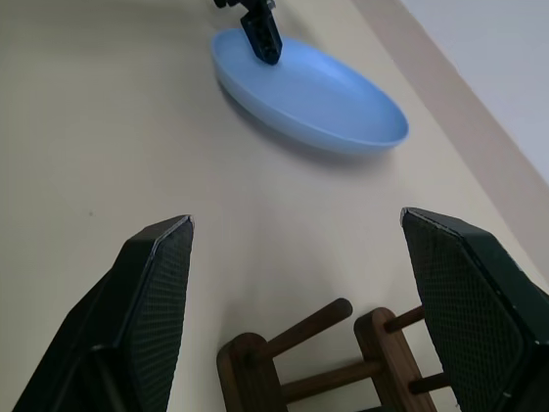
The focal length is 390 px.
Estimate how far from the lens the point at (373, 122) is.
about 41.0 centimetres

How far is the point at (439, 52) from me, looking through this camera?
about 72.4 centimetres

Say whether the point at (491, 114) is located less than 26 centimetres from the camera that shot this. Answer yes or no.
no

